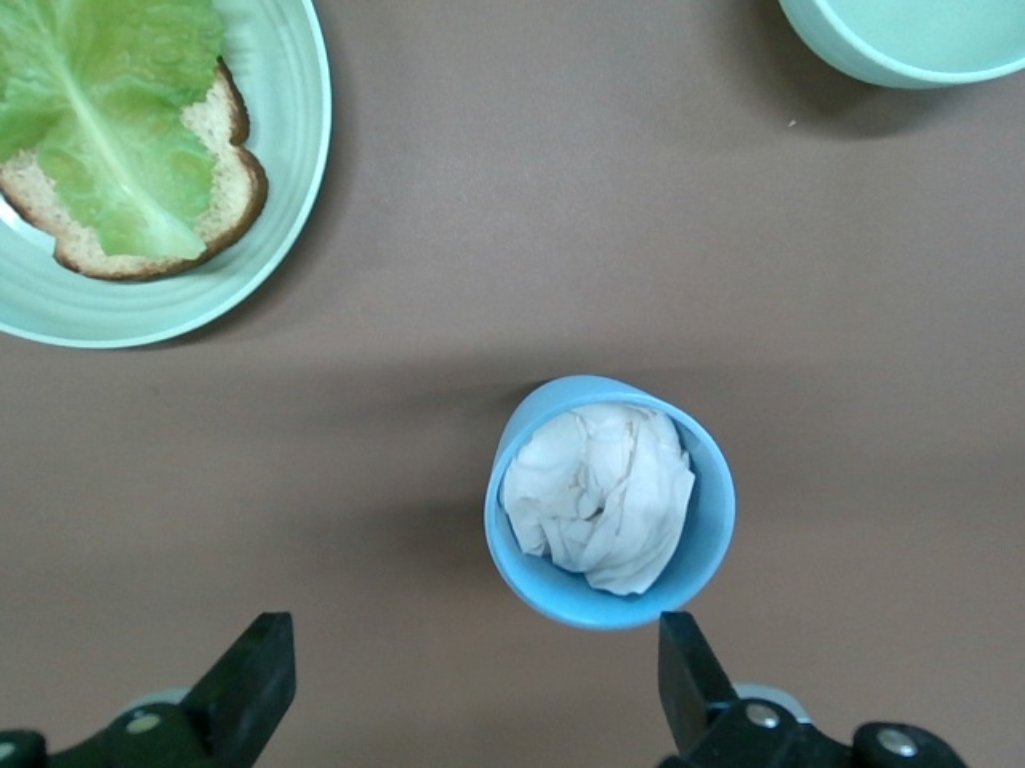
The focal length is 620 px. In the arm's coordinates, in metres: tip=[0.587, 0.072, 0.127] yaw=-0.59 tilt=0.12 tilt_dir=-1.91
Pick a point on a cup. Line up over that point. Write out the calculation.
Cup: pixel (556, 592)
Spot straight below the gripper: (487, 464)
Gap right in the image ≈ 0.025 m
Gap up in the image ≈ -0.017 m
Image right, in the arm's axes = (cos(yaw), sin(yaw)) = (cos(-0.59), sin(-0.59)) = (0.831, -0.556)
Image up, in the arm's axes = (-sin(yaw), cos(yaw)) = (0.556, 0.831)
Move = gap right × image right + gap up × image up = 0.025 × (0.831, -0.556) + (-0.017) × (0.556, 0.831) = (0.011, -0.028) m
Target = tip + move = (0.587, 0.072) + (0.011, -0.028) = (0.598, 0.044) m
Length of the move = √(0.011² + (-0.028)²) = 0.030 m
Already lined up (within 0.02 m)? 0.030 ≥ 0.02, so no
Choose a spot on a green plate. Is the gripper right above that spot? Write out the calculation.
Green plate: pixel (276, 55)
Spot straight below the gripper: (487, 464)
Gap right in the image ≈ -0.082 m
Gap up in the image ≈ 0.182 m
Image right, in the arm's axes = (cos(yaw), sin(yaw)) = (cos(-0.59), sin(-0.59)) = (0.831, -0.556)
Image up, in the arm's axes = (-sin(yaw), cos(yaw)) = (0.556, 0.831)
Move = gap right × image right + gap up × image up = -0.082 × (0.831, -0.556) + 0.182 × (0.556, 0.831) = (0.033, 0.197) m
Target = tip + move = (0.587, 0.072) + (0.033, 0.197) = (0.620, 0.269) m
Length of the move = √(0.033² + 0.197²) = 0.200 m
Lined up (within 0.02 m)? 0.200 ≥ 0.02, so no
